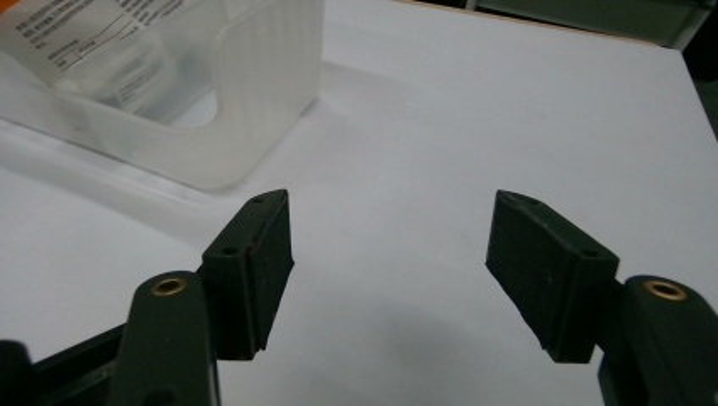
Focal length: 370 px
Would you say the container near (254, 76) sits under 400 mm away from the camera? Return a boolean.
True
